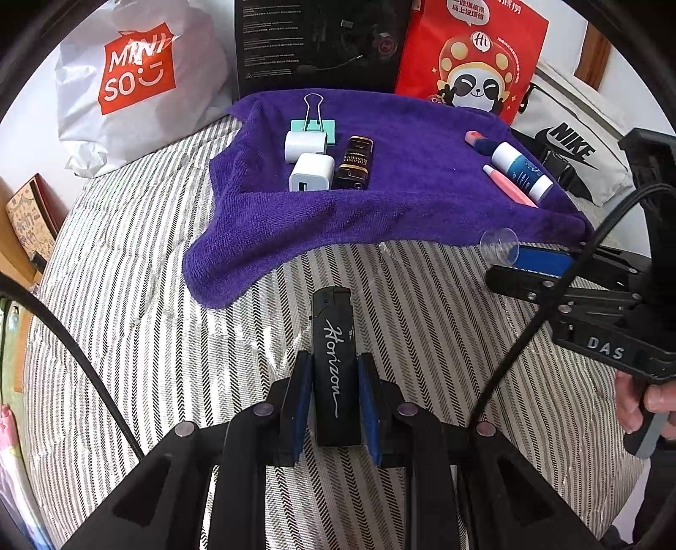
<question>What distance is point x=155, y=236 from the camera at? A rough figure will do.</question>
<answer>Point x=155, y=236 sits about 6 in away.</answer>
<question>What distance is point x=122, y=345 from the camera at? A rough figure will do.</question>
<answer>Point x=122, y=345 sits about 5 in away.</answer>
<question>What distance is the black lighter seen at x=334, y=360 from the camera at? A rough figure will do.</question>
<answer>The black lighter seen at x=334, y=360 sits about 5 in away.</answer>
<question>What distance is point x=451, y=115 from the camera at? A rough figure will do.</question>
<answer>Point x=451, y=115 sits about 10 in away.</answer>
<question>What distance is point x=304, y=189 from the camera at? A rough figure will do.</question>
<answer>Point x=304, y=189 sits about 6 in away.</answer>
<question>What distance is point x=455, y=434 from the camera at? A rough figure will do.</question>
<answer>Point x=455, y=434 sits about 3 in away.</answer>
